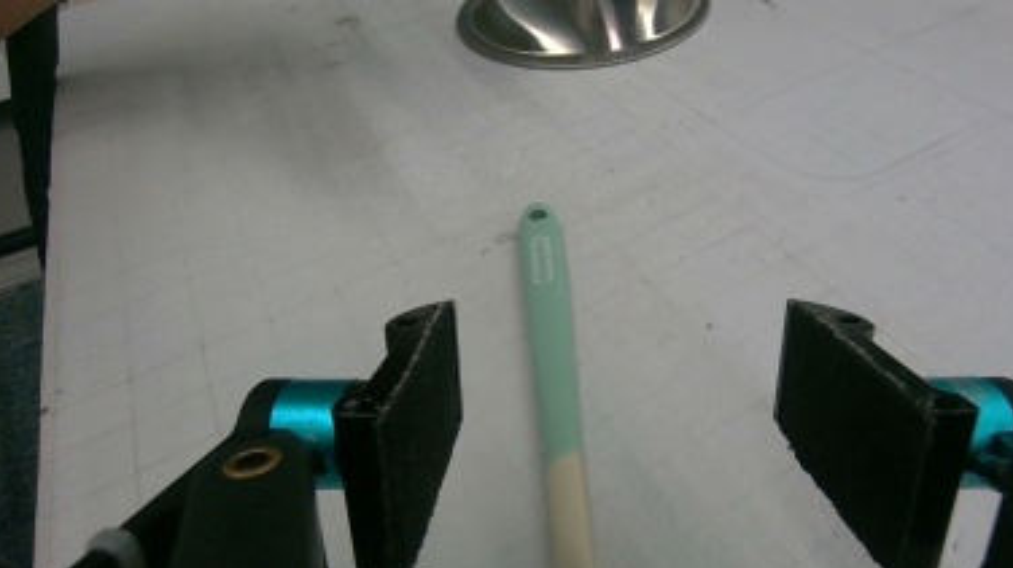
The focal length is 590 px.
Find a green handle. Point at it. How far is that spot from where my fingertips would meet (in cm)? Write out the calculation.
Where the fingertips would meet: at (606, 356), depth ≈ 11.2 cm
Green handle: at (542, 235), depth ≈ 21.9 cm
Forward = object depth − fingertip depth = 21.9 − 11.2 = 10.7 cm
Right of the fingertips ≈ -1.5 cm
Down from the fingertips ≈ -3.9 cm
Straight-line distance = √(forward² + right² + down²) = √(10.7² + (-1.5)² + (-3.9)²) = 11.5 cm
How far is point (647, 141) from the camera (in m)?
0.26
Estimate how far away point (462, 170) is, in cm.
25.4
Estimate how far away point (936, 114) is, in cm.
25.2
